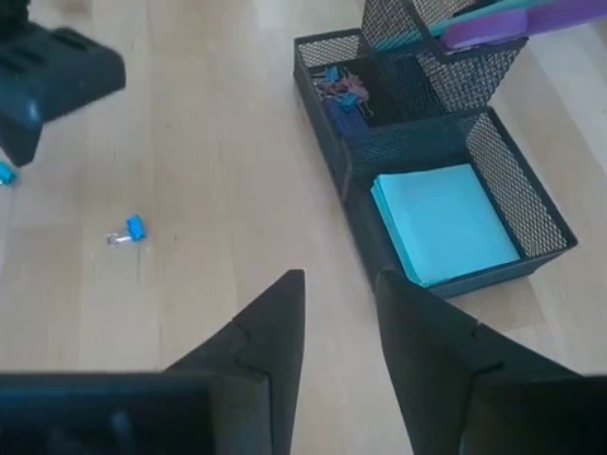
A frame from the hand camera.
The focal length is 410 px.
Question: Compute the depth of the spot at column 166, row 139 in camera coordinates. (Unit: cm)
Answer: 29.9

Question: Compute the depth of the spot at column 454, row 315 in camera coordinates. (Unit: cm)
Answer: 7.8

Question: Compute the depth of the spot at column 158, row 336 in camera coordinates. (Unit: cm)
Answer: 23.7

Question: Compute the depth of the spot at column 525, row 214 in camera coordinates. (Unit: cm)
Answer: 25.1

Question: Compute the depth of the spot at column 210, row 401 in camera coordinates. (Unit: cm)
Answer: 3.4

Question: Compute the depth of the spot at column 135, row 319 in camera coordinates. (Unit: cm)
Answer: 24.1

